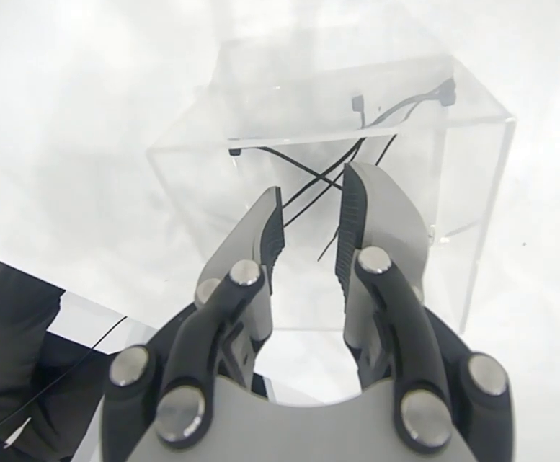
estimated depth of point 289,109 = 0.115 meters
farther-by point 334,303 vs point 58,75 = 0.077 meters
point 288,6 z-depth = 0.091 meters
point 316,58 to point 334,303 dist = 0.143 meters
